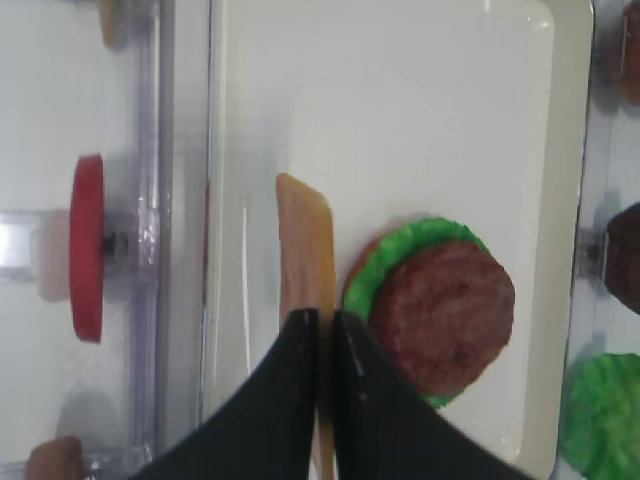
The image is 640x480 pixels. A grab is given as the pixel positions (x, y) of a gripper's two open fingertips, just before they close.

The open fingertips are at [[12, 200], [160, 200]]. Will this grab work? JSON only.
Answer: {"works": true}

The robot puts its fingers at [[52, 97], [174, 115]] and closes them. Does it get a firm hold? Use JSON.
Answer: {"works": false, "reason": "misses"}

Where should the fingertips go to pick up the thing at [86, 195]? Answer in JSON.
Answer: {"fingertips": [[45, 248], [133, 245]]}

